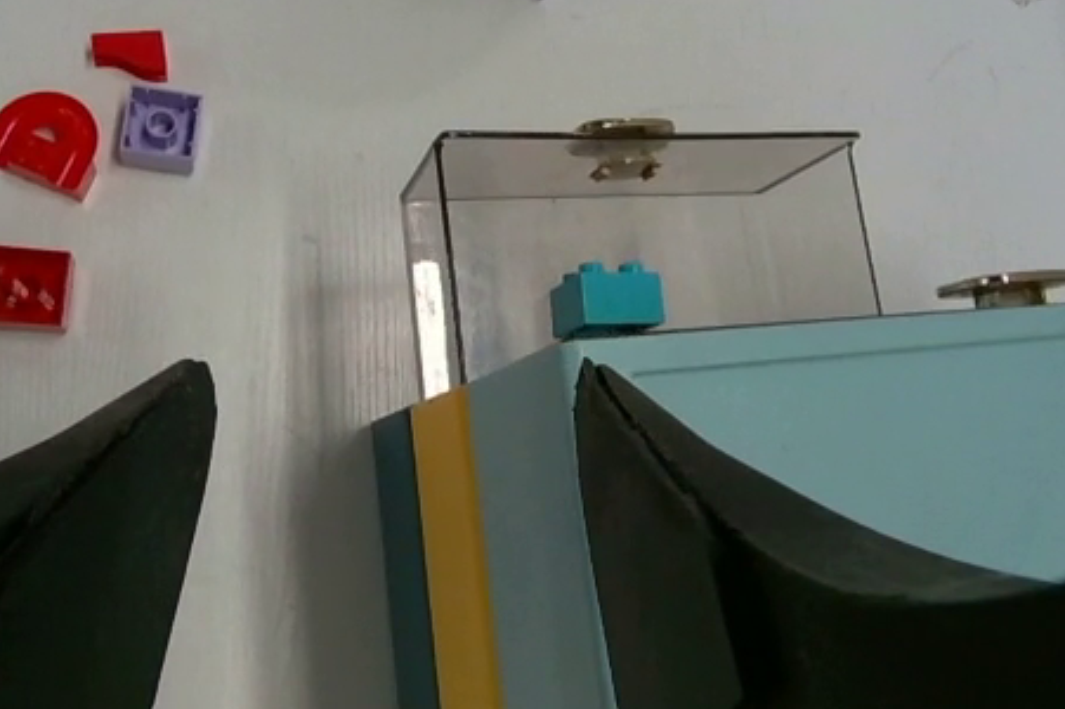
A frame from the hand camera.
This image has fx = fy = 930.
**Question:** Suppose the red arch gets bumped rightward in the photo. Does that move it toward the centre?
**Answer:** yes

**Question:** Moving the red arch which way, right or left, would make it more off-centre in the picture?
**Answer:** left

